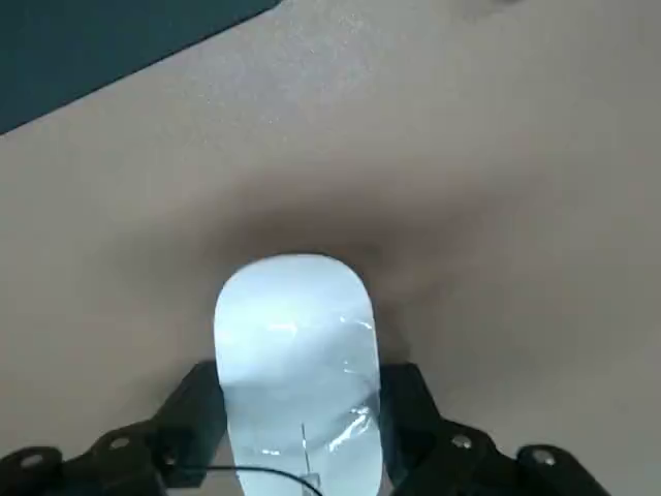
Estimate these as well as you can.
i need the depth for the spot at pixel (x=59, y=136)
Use a full sentence.
The camera sees the spot at pixel (x=59, y=136) at a depth of 141 millimetres.
How far is the spot at pixel (x=491, y=104) from where the picture was taken? Use a full sentence.
Relative to the camera, the spot at pixel (x=491, y=104) sits at a depth of 138 millimetres.
how far apart the spot at pixel (x=544, y=271) and the mouse at pixel (x=293, y=332)
Use a full sentence.
Measured in 3D, the distance from the spot at pixel (x=544, y=271) to the mouse at pixel (x=293, y=332) is 99 millimetres.
Report the depth value at the mouse at pixel (x=293, y=332). Use a full sentence.
The z-distance from the camera to the mouse at pixel (x=293, y=332) is 129 millimetres.
The spot at pixel (x=544, y=271) is less than 210 millimetres from camera, true?
Yes
Camera distance of the spot at pixel (x=112, y=253)? Use a full sentence.
The depth of the spot at pixel (x=112, y=253) is 151 millimetres.
How far from the camera would you say the spot at pixel (x=272, y=414) is? Use a full sentence.
The distance between the lens and the spot at pixel (x=272, y=414) is 133 millimetres.
